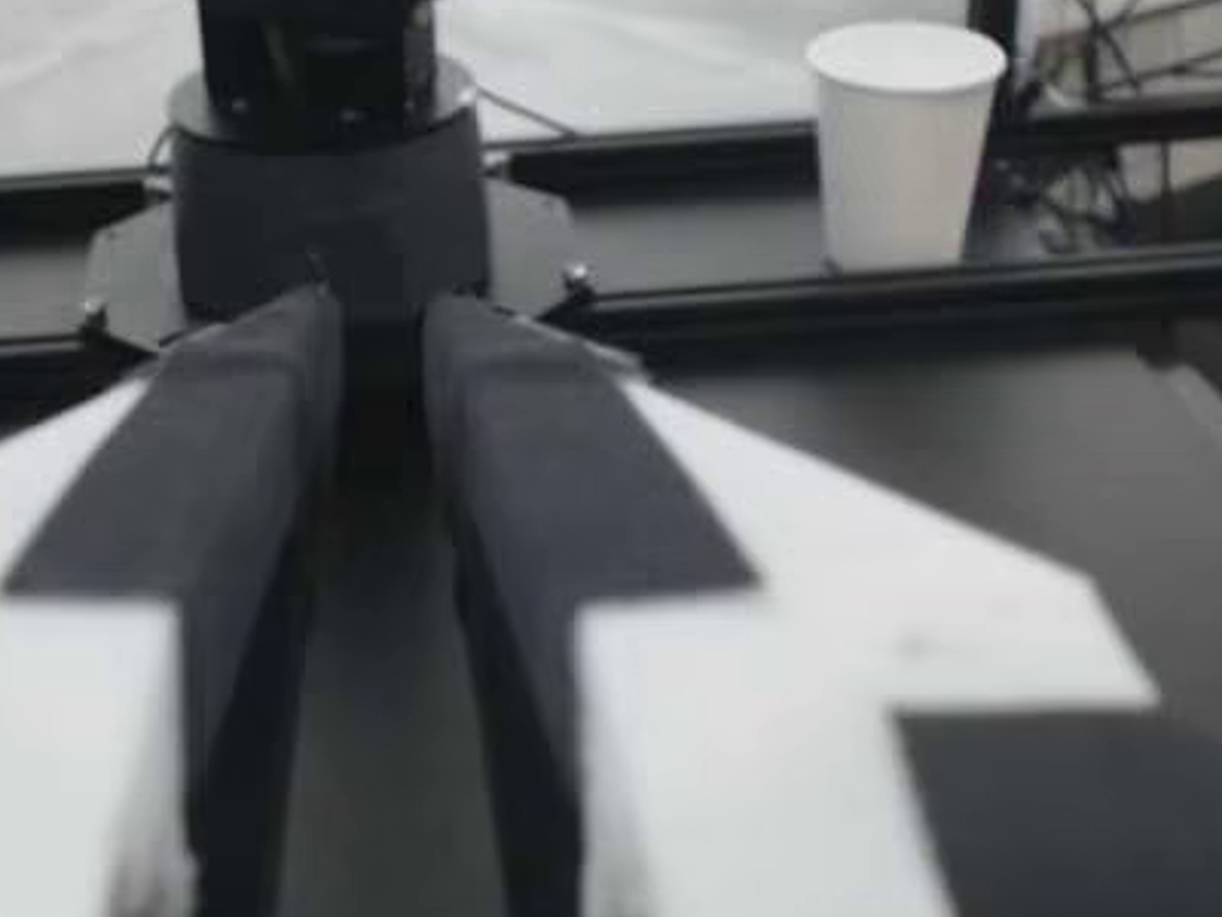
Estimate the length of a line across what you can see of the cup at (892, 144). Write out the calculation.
Physical size ≈ 6.2 cm
Endpoints: (819, 149), (983, 139)
Apparent size = √((983 − 819)² + (149 − 139)²) = 164 px
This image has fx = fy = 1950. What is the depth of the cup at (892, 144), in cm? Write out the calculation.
Depth = focal length × physical size / apparent size = 1950 × 6.2 / 164 = 73.7 cm
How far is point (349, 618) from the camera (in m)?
0.583
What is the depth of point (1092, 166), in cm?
87.5
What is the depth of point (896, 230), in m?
0.756
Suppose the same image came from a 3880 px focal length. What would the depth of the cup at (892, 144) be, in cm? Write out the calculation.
Depth = focal length × physical size / apparent size = 3880 × 6.2 / 164 = 146.7 cm
